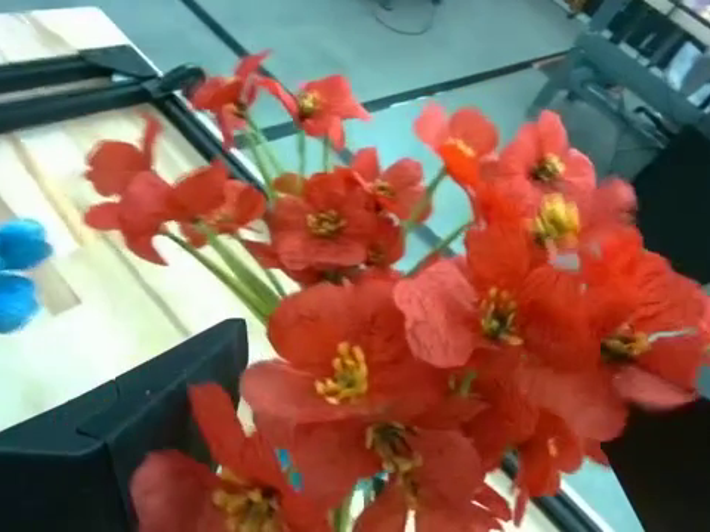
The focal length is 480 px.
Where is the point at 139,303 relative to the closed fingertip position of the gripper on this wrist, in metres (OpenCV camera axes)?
(-0.195, 0.014, 0.302)

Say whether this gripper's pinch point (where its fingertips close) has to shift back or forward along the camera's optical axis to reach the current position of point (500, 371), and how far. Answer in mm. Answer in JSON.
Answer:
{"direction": "back", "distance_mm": 28}

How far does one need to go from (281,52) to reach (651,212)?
6.300 feet

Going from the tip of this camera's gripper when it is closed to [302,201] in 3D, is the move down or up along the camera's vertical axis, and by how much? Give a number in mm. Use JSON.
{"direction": "up", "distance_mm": 39}

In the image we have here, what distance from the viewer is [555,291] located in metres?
0.080

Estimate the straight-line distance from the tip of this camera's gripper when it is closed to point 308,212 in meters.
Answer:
0.070

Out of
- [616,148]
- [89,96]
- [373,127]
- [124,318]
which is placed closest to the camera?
[124,318]

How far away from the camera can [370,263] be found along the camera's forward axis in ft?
0.532

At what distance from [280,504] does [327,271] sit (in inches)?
3.48

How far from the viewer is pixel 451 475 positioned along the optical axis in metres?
0.080

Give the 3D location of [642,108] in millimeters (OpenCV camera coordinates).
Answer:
(1510, -826, 2439)

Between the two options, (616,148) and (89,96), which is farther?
(616,148)

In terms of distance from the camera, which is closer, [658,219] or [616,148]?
[658,219]

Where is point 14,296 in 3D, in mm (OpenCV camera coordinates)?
(-82, 7, 119)

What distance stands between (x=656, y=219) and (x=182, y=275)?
2.406 meters

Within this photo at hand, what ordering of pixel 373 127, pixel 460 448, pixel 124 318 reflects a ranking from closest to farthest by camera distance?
1. pixel 460 448
2. pixel 124 318
3. pixel 373 127

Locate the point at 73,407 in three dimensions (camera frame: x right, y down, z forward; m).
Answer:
(-0.039, 0.019, 0.068)

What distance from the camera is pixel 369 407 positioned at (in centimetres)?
7.9

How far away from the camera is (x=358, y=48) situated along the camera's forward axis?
8.458 ft

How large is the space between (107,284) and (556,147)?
14.98 inches

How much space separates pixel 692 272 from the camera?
220.4 centimetres

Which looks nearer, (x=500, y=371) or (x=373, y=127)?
(x=500, y=371)

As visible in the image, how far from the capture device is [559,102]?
9.502 feet

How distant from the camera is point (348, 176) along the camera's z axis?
165 millimetres

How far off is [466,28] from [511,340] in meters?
3.604

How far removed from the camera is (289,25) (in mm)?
2475

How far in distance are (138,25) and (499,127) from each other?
1.792 m
